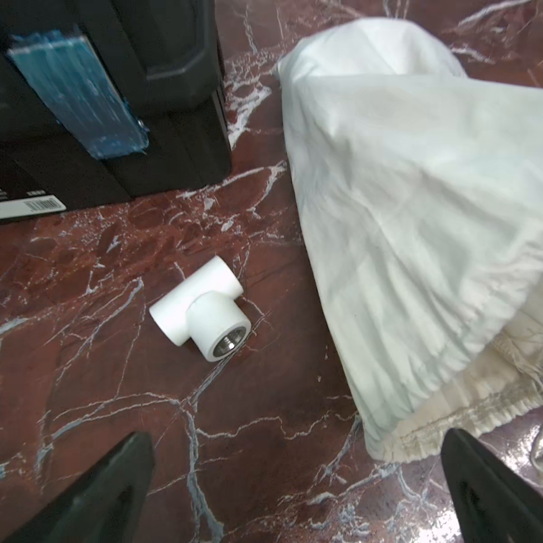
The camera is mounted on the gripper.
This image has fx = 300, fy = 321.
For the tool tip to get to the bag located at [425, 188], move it 5 centimeters right, 6 centimeters up and 6 centimeters forward.
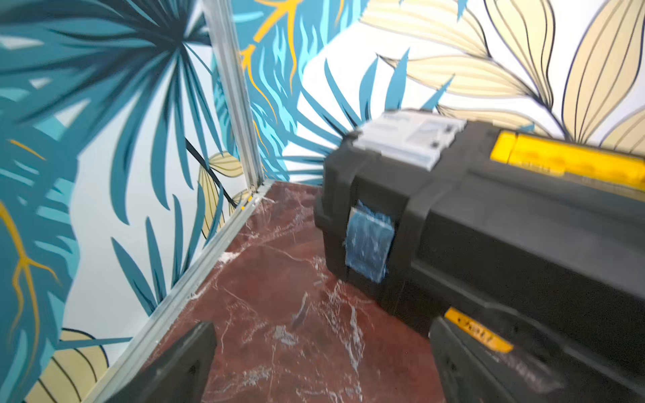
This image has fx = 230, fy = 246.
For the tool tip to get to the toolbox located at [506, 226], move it 13 centimeters right, 0 centimeters up and 7 centimeters forward.
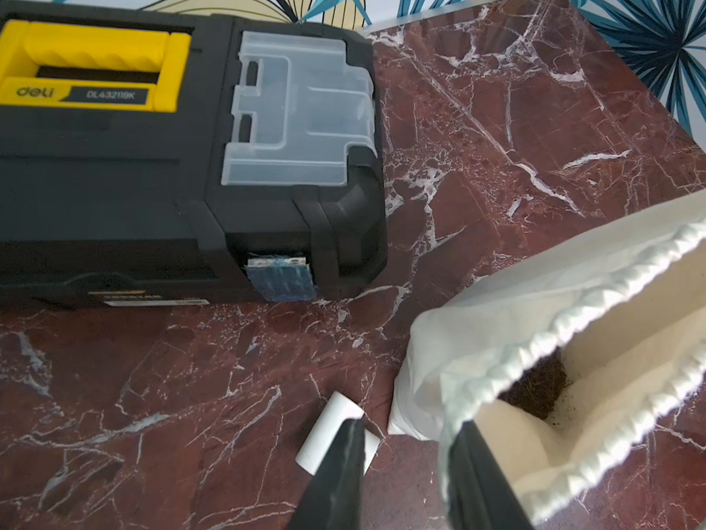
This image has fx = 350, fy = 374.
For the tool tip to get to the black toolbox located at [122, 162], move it 18 centimeters left, 2 centimeters up and 15 centimeters forward.
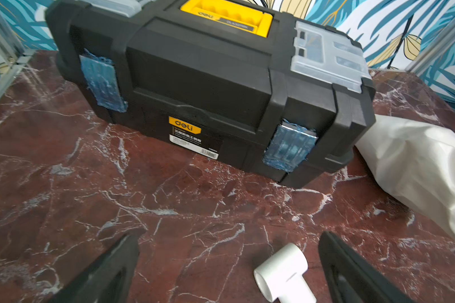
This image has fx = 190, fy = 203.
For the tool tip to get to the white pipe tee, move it 6 centimeters right, 15 centimeters down and 7 centimeters forward.
